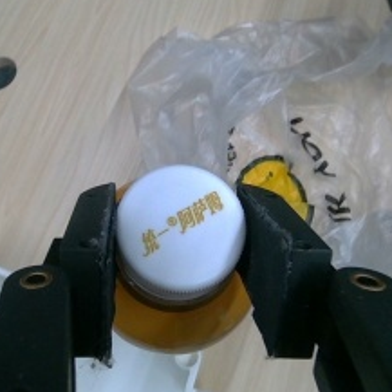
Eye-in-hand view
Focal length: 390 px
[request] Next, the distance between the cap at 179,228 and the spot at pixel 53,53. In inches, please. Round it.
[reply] Somewhere around 18 in.
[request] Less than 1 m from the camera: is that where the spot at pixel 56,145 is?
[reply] Yes.
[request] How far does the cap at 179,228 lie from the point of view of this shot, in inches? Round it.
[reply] Depth: 4 in.
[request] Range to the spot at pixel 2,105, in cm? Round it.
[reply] Roughly 44 cm from the viewpoint.
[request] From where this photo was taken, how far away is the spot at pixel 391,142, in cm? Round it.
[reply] Roughly 39 cm.
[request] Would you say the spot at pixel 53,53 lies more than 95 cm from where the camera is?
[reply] No.
